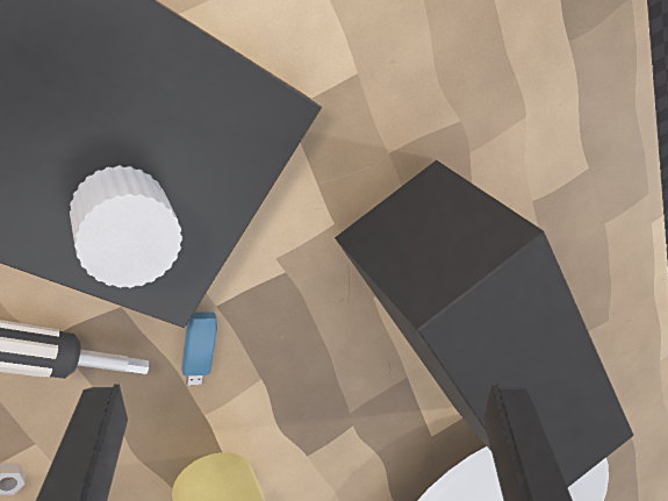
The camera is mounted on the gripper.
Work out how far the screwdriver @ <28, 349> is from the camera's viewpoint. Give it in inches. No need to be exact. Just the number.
11
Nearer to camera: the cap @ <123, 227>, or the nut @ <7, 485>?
cap
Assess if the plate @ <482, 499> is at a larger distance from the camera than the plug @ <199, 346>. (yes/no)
Yes.
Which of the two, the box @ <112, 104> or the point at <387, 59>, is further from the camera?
point at <387, 59>
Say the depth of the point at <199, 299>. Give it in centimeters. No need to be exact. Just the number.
29
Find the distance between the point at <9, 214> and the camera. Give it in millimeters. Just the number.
246
